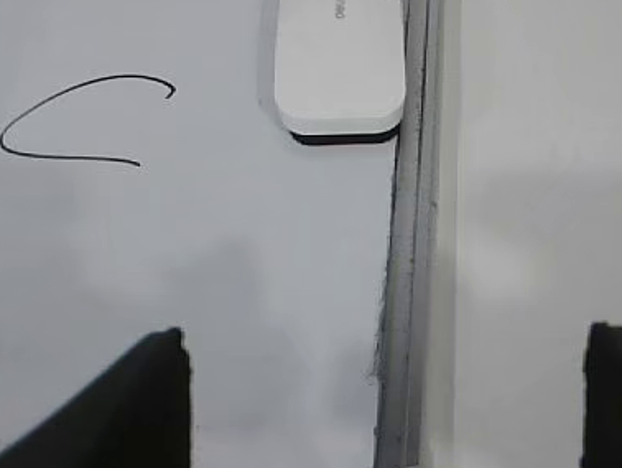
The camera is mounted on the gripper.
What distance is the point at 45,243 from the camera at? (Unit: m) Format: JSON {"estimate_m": 0.362}
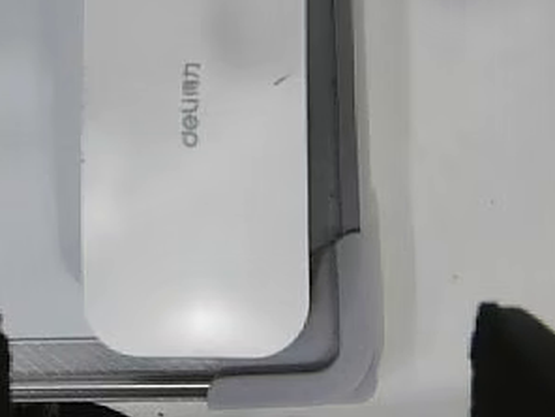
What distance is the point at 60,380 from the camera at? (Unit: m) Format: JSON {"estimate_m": 0.268}
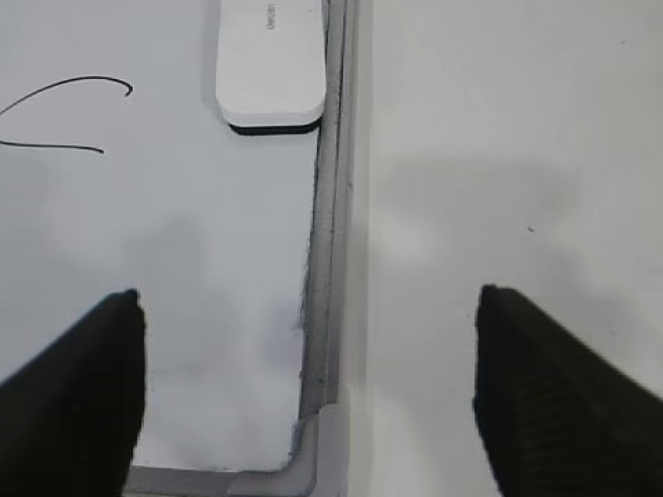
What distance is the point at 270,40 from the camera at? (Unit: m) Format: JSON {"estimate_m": 0.373}
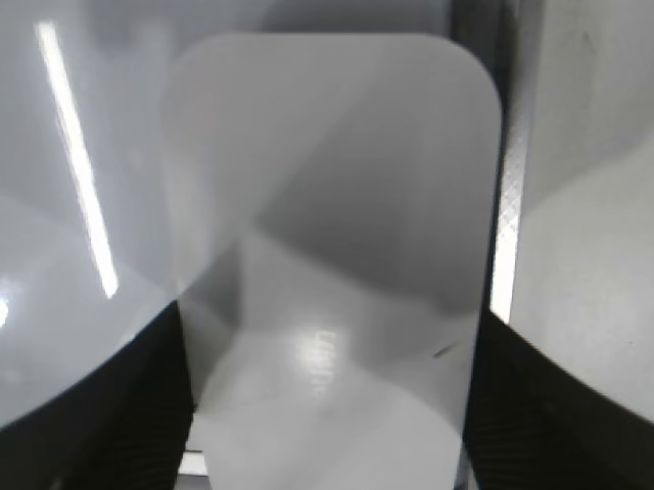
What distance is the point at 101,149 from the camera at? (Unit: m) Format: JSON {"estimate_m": 0.123}
